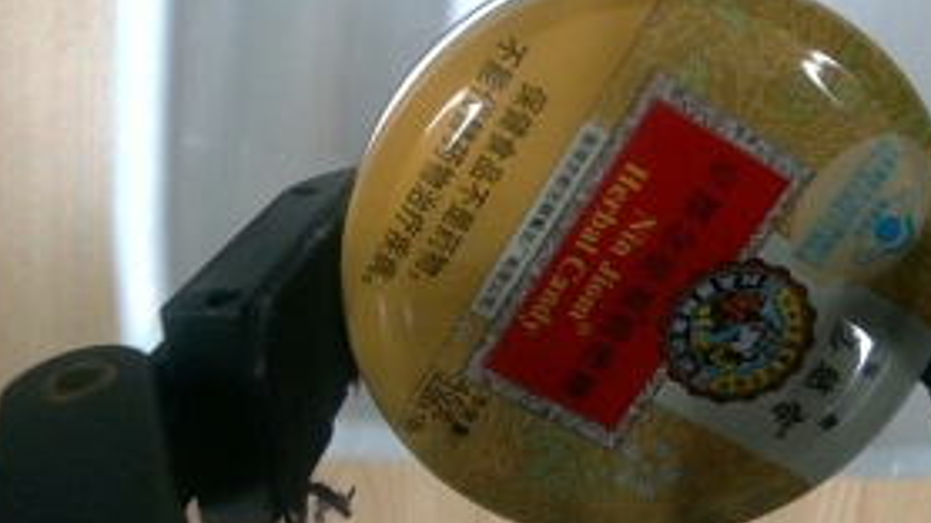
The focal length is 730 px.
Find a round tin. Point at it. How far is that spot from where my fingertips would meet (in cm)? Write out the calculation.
Where the fingertips would meet: pixel (618, 236), depth ≈ 11.2 cm
Round tin: pixel (648, 273), depth ≈ 6.8 cm
Forward = object depth − fingertip depth = 6.8 − 11.2 = -4.4 cm
Right of the fingertips ≈ -0.1 cm
Down from the fingertips ≈ 0.0 cm
Total distance = √(forward² + right² + down²) = √((-4.4)² + (-0.1)² + 0.0²) = 4.4 cm
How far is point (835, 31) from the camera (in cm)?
6.3
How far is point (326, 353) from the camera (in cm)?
7.7
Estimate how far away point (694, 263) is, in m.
0.068
